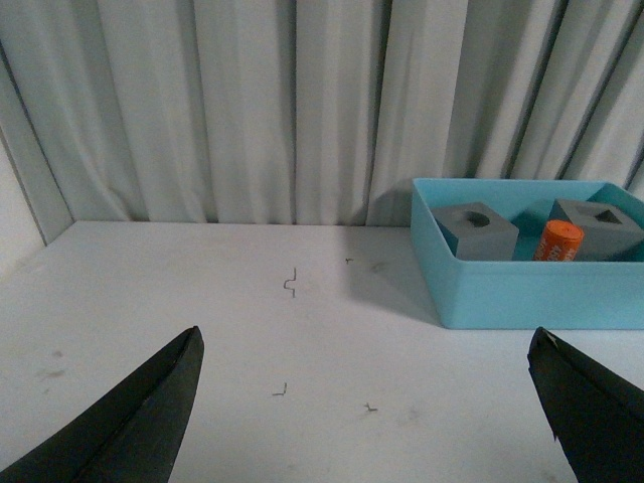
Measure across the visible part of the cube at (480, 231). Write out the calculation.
True span: about 9.6 cm
Edge pixels: (442, 231), (518, 231)
Span in pixels = 518 - 442 = 76 px
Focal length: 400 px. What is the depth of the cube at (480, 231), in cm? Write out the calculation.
Distance = focal length * true span / span in pixels = 400 * 9.6 / 76 = 50.5 cm
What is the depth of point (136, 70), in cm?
54.0
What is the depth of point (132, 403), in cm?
7.2
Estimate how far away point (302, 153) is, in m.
0.61
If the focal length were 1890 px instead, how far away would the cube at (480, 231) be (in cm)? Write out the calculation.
Distance = focal length * true span / span in pixels = 1890 * 9.6 / 76 = 238.7 cm
